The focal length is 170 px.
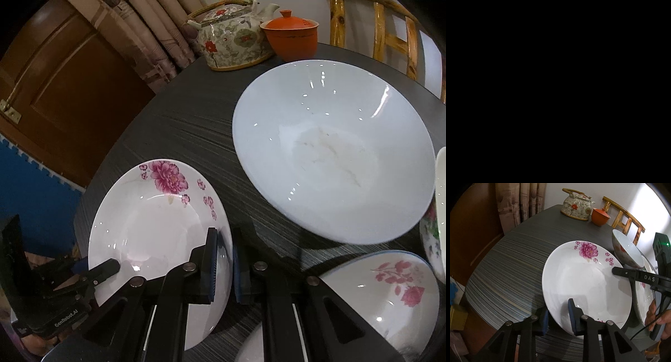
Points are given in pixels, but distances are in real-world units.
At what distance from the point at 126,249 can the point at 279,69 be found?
0.24m

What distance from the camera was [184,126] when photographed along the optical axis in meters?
0.21

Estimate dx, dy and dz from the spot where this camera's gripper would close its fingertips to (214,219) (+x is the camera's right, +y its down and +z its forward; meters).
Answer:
(-0.007, -0.014, -0.001)

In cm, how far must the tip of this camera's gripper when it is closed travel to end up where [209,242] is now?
2.8

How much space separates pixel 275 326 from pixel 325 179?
105 mm

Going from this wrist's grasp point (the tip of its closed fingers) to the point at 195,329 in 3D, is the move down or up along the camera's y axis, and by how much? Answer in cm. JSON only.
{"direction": "down", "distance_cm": 6.1}

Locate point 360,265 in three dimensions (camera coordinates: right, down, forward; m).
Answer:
(0.083, 0.046, 0.070)

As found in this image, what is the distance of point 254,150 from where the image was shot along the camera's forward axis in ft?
0.31

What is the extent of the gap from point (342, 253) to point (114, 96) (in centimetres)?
89.7

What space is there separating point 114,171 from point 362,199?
319mm

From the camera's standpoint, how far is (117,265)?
15.5 centimetres

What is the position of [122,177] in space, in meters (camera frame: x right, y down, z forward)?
(-0.114, -0.013, 0.170)

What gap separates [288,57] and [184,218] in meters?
0.27

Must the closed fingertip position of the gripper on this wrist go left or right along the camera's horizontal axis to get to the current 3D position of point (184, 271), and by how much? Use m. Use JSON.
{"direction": "left", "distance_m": 0.020}

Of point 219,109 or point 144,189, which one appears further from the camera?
point 219,109

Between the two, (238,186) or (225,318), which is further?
(238,186)

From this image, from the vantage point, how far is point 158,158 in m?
0.21

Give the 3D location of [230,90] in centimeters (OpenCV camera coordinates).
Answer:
(1.1, -14.2, 21.5)

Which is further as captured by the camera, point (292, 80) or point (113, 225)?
point (113, 225)

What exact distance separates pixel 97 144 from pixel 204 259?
86.0 centimetres

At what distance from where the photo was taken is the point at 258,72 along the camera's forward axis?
8.40 inches

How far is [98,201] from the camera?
0.23 meters

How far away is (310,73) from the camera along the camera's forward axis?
0.11 metres

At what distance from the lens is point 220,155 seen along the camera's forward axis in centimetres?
17.2

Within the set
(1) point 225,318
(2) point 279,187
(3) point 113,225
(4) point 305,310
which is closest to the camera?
(4) point 305,310

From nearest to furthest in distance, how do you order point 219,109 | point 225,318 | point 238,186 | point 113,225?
point 225,318, point 238,186, point 113,225, point 219,109

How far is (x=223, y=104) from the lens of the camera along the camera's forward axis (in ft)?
0.67
